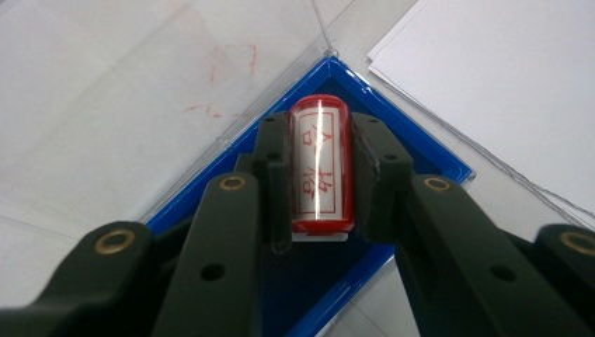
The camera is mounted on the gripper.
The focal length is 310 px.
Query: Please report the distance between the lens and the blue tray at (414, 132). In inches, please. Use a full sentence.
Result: From the viewpoint of this photo, the blue tray at (414, 132) is 5.2 in away.
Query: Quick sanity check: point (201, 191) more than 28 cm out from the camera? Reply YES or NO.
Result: NO
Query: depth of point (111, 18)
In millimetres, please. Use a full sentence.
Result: In camera coordinates, point (111, 18) has a depth of 185 mm.
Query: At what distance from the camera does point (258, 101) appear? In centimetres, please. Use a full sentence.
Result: The distance from the camera to point (258, 101) is 16.1 cm.
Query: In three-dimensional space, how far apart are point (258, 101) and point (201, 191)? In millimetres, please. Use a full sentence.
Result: A string stretched from point (258, 101) to point (201, 191) would measure 56 mm.
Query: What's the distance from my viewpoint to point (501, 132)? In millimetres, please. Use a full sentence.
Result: Point (501, 132) is at a depth of 140 mm.
